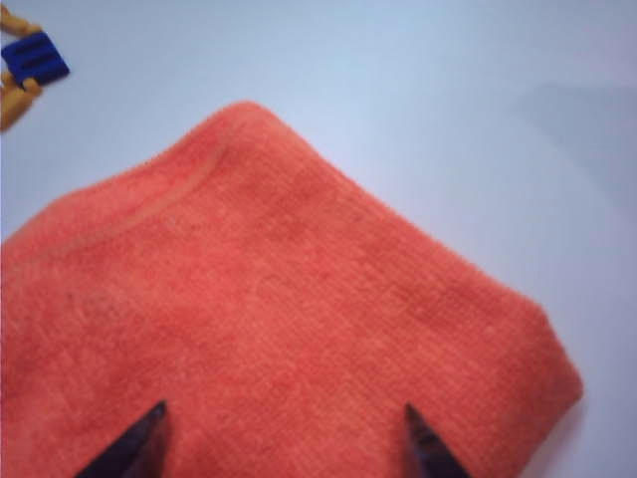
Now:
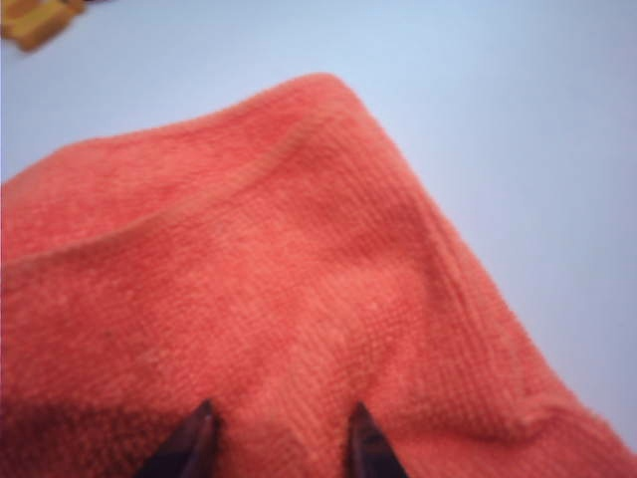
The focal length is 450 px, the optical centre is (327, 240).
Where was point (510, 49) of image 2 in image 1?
[379, 39]
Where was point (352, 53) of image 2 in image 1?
[255, 71]
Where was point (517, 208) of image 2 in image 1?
[396, 151]
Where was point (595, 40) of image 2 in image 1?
[449, 15]
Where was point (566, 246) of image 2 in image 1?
[438, 169]
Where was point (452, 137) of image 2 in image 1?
[340, 113]
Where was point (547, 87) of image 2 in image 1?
[412, 59]
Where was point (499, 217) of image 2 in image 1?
[383, 161]
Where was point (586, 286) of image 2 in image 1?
[457, 193]
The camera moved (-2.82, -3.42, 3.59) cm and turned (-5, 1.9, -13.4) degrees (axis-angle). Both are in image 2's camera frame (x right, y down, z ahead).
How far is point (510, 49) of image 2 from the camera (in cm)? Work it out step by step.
Same point in image 1: (379, 39)
Lens distortion: small
Corrected for the turn = (379, 39) rotated by (5, -1.9, 13.4) degrees = (417, 8)
Parallax in x = 417 - 510 = -93 px
Pixels from centre = 417 - 327 = 90 px
Depth = (focal length * move right - pixels from centre * move ahead) / parallax = (450 * (-2.82) - 90 * 3.59) / (-93) = (-1269 - 323.1) / (-93) = -1592.1 / (-93) = 17.1 cm
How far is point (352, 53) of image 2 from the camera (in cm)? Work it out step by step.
Same point in image 1: (255, 71)
Lens distortion: small
Corrected for the turn = (255, 71) rotated by (5, -1.9, 13.4) degrees = (284, 9)
Parallax in x = 284 - 352 = -68 px
Pixels from centre = 284 - 327 = -43 px
Depth = (focal length * move right - pixels from centre * move ahead) / parallax = (450 * (-2.82) - (-43) * 3.59) / (-68) = (-1269 - (-154.37)) / (-68) = -1114.63 / (-68) = 16.4 cm
